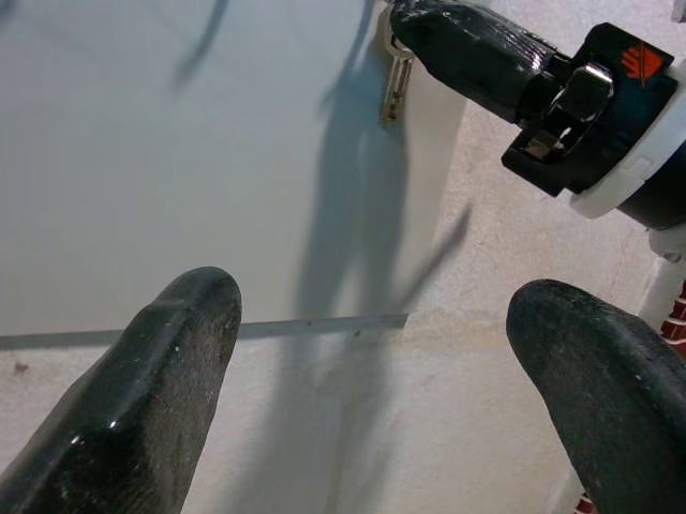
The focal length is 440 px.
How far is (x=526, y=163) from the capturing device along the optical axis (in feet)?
0.557

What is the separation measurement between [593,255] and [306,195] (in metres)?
0.255

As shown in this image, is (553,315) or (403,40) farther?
(403,40)

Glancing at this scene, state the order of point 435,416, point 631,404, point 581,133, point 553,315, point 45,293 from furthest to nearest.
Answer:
point 435,416
point 45,293
point 581,133
point 553,315
point 631,404

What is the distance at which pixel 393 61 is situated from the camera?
0.209 metres

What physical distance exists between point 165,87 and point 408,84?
113 millimetres

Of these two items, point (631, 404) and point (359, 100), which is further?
point (359, 100)

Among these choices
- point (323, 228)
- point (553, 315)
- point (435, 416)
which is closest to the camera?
point (553, 315)

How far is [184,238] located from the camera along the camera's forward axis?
198 millimetres

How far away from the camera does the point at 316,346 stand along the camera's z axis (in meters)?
0.257

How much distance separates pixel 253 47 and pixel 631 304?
0.399m

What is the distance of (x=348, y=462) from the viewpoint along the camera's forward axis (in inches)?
12.18

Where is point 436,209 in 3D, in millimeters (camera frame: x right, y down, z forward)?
(52, -28, 256)

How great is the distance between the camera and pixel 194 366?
2.90 inches

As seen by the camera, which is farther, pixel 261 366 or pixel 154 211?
pixel 261 366

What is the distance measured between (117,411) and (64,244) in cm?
15.1

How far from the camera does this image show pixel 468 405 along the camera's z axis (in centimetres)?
34.6

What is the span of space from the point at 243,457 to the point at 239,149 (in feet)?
0.608

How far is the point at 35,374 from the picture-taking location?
0.638 feet

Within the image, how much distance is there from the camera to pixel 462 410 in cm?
34.5

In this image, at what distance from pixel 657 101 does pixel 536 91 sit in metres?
0.039

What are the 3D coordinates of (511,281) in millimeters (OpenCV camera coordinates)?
(118, 17, 313)

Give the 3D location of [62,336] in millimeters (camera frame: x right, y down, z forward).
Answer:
(-127, 35, 193)
